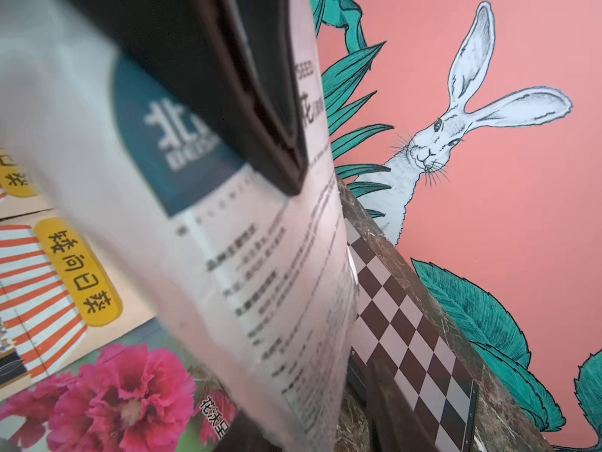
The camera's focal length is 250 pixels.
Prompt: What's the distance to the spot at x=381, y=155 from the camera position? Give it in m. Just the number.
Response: 0.436

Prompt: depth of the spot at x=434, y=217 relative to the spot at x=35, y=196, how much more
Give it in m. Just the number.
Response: 0.203

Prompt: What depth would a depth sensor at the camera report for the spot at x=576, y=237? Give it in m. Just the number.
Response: 0.298

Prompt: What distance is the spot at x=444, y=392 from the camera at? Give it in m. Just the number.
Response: 0.267

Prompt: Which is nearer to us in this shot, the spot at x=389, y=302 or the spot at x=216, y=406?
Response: spot at x=216, y=406

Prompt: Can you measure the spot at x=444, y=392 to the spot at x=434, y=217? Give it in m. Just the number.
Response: 0.241

